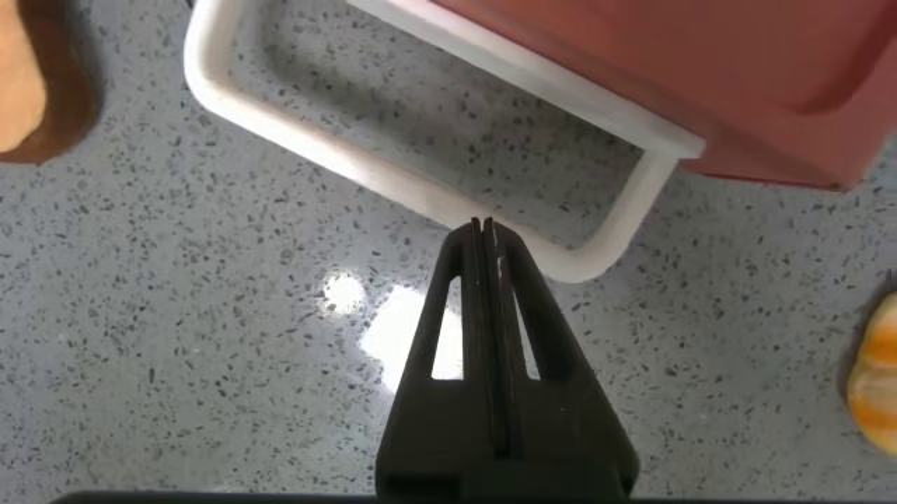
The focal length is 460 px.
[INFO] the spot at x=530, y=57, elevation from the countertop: 5.8 centimeters
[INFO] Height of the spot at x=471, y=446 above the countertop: 12.7 centimeters
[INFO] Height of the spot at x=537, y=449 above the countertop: 12.9 centimeters
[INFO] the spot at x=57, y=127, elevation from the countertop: 1.7 centimeters
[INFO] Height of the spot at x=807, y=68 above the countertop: 7.6 centimeters
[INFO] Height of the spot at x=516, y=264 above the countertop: 8.2 centimeters
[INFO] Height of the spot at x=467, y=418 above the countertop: 12.3 centimeters
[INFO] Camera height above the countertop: 18.5 centimeters
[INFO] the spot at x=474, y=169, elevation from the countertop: 0.0 centimeters
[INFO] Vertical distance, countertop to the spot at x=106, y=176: 0.0 centimeters
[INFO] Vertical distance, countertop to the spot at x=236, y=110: 4.4 centimeters
